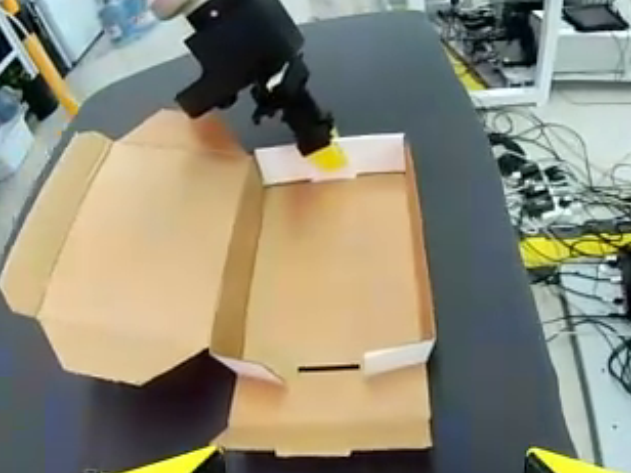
How far do you reckon the spot at 236,406 is from the box near 332,261 in cm? Return JSON.
Answer:
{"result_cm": 14.1}
How much distance separates the camera from the lid near 136,238 in cm? Return JSON.
Answer:
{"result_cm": 31.0}
the depth at the box near 332,261 in cm? Return JSON.
Answer:
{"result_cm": 35.8}
How far off is the spot at 50,289 from whoever took this picture in cm? Return JSON.
Answer:
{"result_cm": 27.4}
